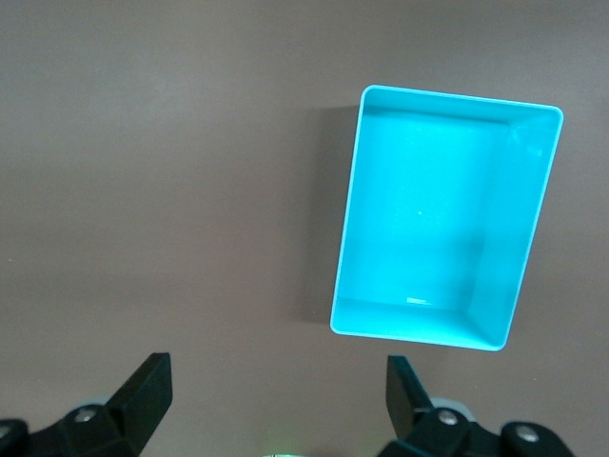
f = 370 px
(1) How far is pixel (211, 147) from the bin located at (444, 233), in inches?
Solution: 14.8 inches.
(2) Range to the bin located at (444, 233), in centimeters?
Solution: 56.4 centimeters.
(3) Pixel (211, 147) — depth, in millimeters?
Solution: 543 millimeters.
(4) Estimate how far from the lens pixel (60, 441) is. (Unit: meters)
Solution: 0.097 meters.
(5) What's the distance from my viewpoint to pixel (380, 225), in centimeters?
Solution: 56.5 centimeters.
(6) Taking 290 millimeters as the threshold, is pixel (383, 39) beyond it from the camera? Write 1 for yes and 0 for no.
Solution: 1
